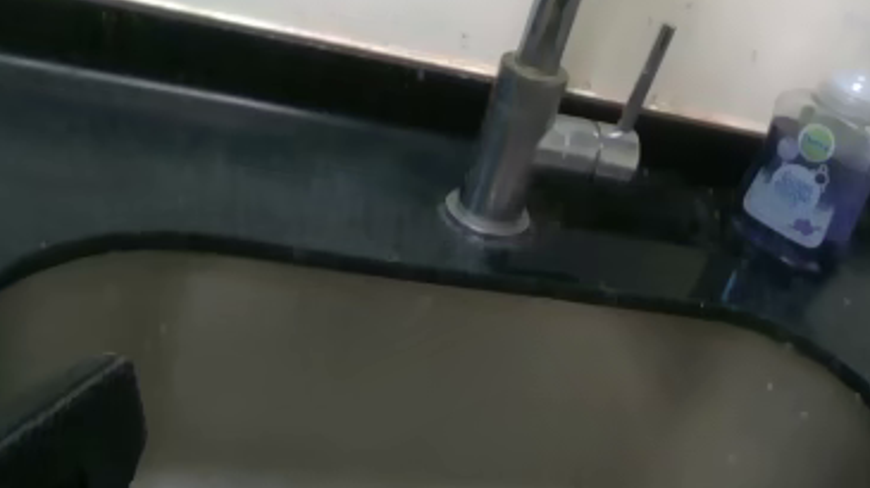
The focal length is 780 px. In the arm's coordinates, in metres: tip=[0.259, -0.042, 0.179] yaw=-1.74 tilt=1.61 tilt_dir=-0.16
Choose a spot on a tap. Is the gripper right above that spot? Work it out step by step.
Tap: pixel (561, 17)
Going straight down, the gripper lands: below the image
Offset right in the image ≈ 0.026 m
Offset up in the image ≈ 0.297 m
Image right, in the arm's axes = (cos(yaw), sin(yaw)) = (cos(-1.74), sin(-1.74)) = (-0.168, -0.986)
Image up, in the arm's axes = (-sin(yaw), cos(yaw)) = (0.986, -0.168)
Move = offset right × image right + offset up × image up = 0.026 × (-0.168, -0.986) + 0.297 × (0.986, -0.168) = (0.288, -0.076) m
New position = tip + move = (0.259, -0.042) + (0.288, -0.076) = (0.547, -0.118) m
Distance to move = √(0.288² + (-0.076)²) = 0.298 m
Lined up (within 0.02 m)? 0.298 ≥ 0.02, so no
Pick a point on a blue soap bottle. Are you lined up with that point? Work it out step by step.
Blue soap bottle: pixel (813, 172)
Going straight down, the gripper lands: below the image
Offset right in the image ≈ 0.207 m
Offset up in the image ≈ 0.346 m
Image right, in the arm's axes = (cos(yaw), sin(yaw)) = (cos(-1.74), sin(-1.74)) = (-0.168, -0.986)
Image up, in the arm's axes = (-sin(yaw), cos(yaw)) = (0.986, -0.168)
Move = offset right × image right + offset up × image up = 0.207 × (-0.168, -0.986) + 0.346 × (0.986, -0.168) = (0.306, -0.262) m
New position = tip + move = (0.259, -0.042) + (0.306, -0.262) = (0.565, -0.304) m
Distance to move = √(0.306² + (-0.262)²) = 0.403 m
Lined up (within 0.02 m)? 0.403 ≥ 0.02, so no
